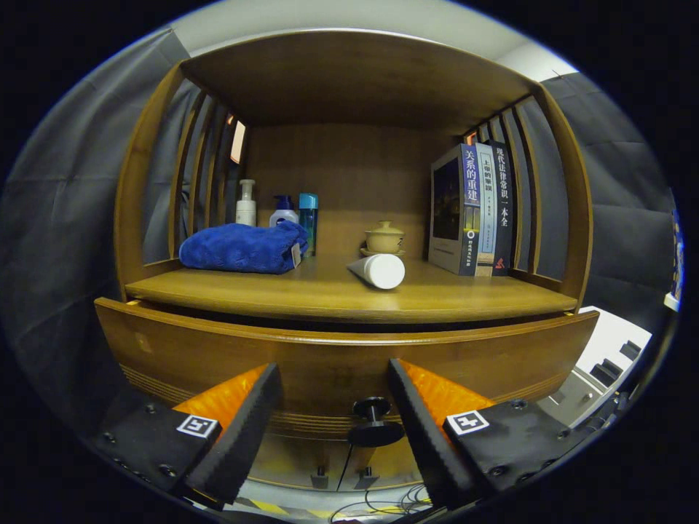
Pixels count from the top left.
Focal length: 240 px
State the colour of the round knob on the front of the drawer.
Black
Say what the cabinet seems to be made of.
Wood
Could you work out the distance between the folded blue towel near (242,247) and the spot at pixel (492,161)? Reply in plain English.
Estimated: 423 mm.
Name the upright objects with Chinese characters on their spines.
Books
